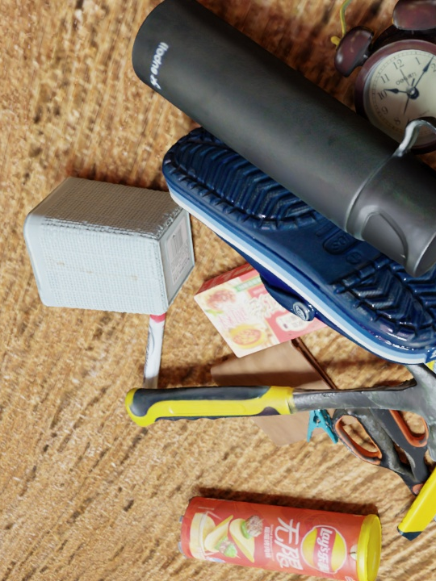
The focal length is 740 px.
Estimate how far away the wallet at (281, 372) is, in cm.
71.4
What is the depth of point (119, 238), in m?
0.584
